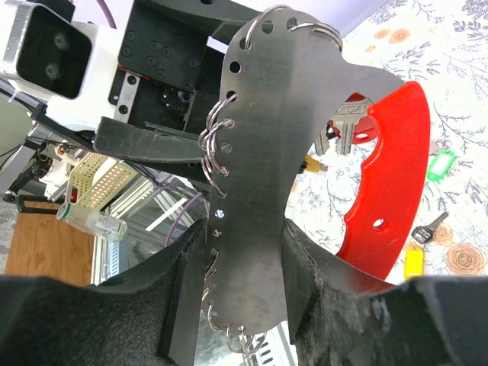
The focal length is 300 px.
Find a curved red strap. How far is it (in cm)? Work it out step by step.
Location: (395, 168)
Opposite edges: (362, 172), (422, 185)
Size in pixels = √((422 - 362)² + (185 - 172)²) = 61 px
Actual size ≈ 2.5 cm
Depth = focal length · actual size / size in pixels = 300 · 2.5 / 61 = 12.3 cm
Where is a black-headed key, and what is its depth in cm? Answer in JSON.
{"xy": [422, 234], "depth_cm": 39.0}
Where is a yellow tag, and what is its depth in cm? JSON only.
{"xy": [414, 257], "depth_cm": 38.0}
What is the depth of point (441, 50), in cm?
49.5
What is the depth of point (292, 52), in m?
0.107
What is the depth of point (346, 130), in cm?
12.3
